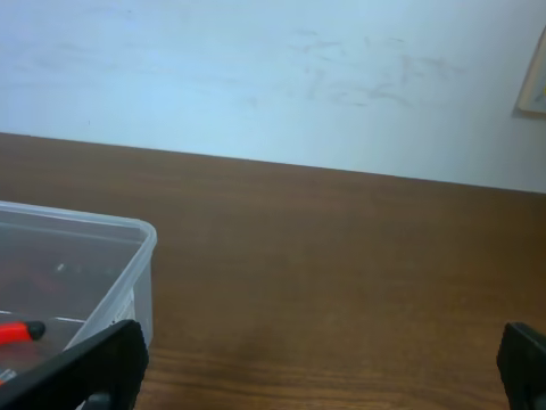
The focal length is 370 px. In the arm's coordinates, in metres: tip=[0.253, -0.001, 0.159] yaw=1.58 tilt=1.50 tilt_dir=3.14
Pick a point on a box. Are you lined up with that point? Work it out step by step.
Box: at (55, 262)
Where the gripper would land if lowered straight down: below the picture
Offset right in the picture ≈ -0.182 m
Offset up in the picture ≈ 0.149 m
Picture right, in the arm's axes = (cos(yaw), sin(yaw)) = (cos(1.58), sin(1.58)) = (-0.009, 1.000)
Picture up, in the arm's axes = (-sin(yaw), cos(yaw)) = (-1.000, -0.009)
Move = offset right × picture right + offset up × picture up = -0.182 × (-0.009, 1.000) + 0.149 × (-1.000, -0.009) = (-0.147, -0.183) m
New position = tip + move = (0.253, -0.001) + (-0.147, -0.183) = (0.106, -0.184) m
Distance to move = √((-0.147)² + (-0.183)²) = 0.235 m
Lined up (within 0.02 m)? 0.235 ≥ 0.02, so no
